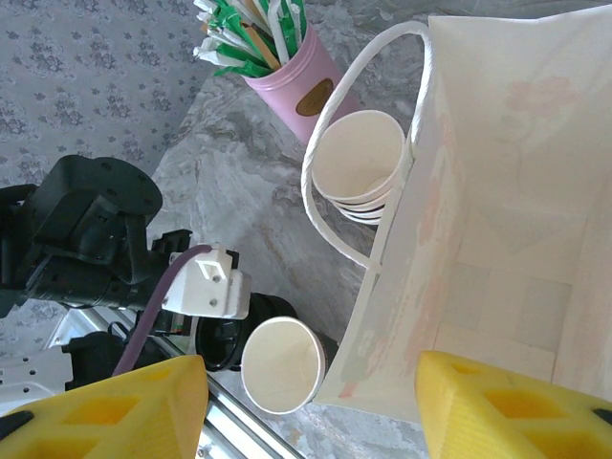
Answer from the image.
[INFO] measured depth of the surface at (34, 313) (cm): 68.8
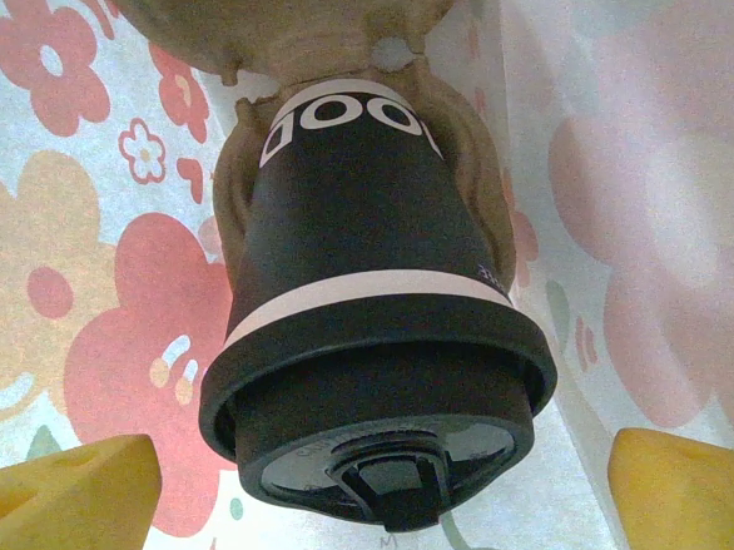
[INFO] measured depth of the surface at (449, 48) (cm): 18.8
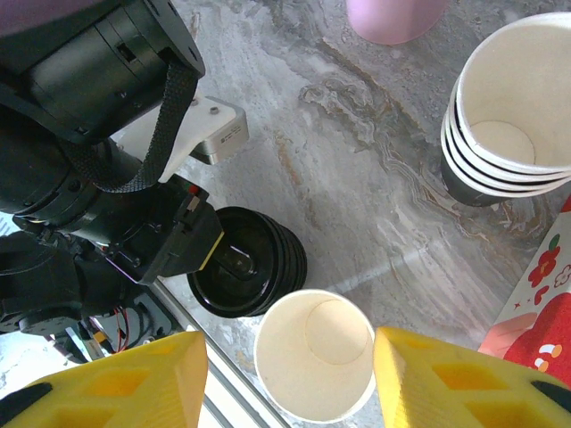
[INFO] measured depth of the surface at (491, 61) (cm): 20.3
